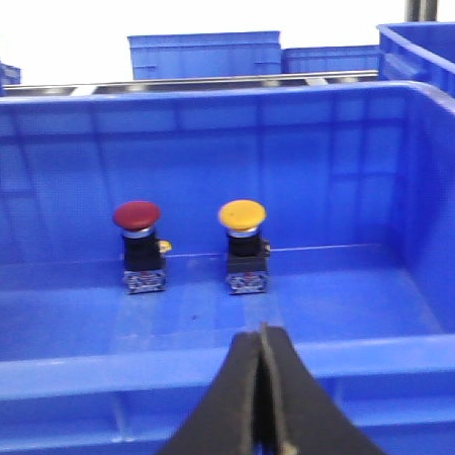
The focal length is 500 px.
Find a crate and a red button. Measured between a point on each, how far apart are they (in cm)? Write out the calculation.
Crate: pixel (225, 53), depth ≈ 144.7 cm
Red button: pixel (138, 214), depth ≈ 41.3 cm
Gap in the image plane ≈ 50.2 cm
Depth gap = 144.7 − 41.3 = 103.4 cm
Straight-line distance = √(gap in the image plane² + depth gap²) = √(50.2² + 103.4²) = 114.9 cm
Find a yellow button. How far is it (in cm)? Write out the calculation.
Pixel: (244, 214)
Opposite edges: (218, 214), (265, 214)
Span in pixels = 265 − 218 = 47 px
Physical span ≈ 3.8 cm
Depth = focal length × physical span / span in pixels = 500 × 3.8 / 47 = 40.4 cm
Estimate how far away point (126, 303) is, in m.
0.435
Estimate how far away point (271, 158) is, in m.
0.449
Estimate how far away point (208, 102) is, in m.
0.419
